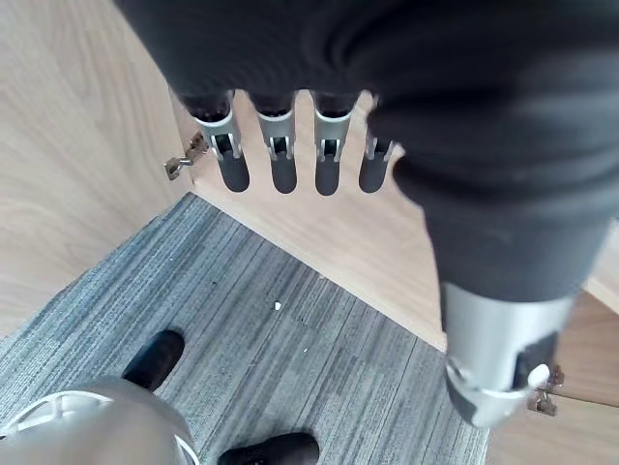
[request] What depth would a depth sensor at the camera report for the spot at column 363, row 270?
[reply] 650 millimetres.
[request] Tell me the distance from the viewpoint to the spot at column 440, row 389.
[reply] 696 millimetres.
[request] Between the spot at column 562, row 443 and the spot at column 220, row 162, what's closest to the camera?
[reply] The spot at column 220, row 162.
[request] From this vantage point, how far off is the spot at column 324, row 351?
[reply] 643 millimetres.
[request] depth from camera for the spot at column 11, row 413
[reply] 479 millimetres.
[request] What's the length of the vector from the spot at column 11, row 413 to the spot at column 220, row 162?
[reply] 662 millimetres.
[request] What's the camera depth reading for the spot at column 555, row 390?
[reply] 566 millimetres.
